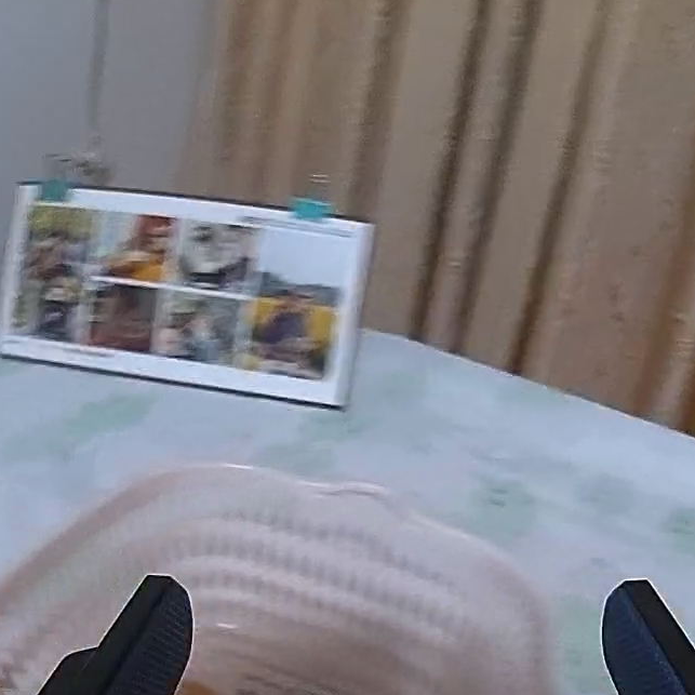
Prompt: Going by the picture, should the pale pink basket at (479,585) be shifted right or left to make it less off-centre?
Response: left

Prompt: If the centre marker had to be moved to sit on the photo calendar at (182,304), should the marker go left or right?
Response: left

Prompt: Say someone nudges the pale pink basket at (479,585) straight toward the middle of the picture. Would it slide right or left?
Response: left

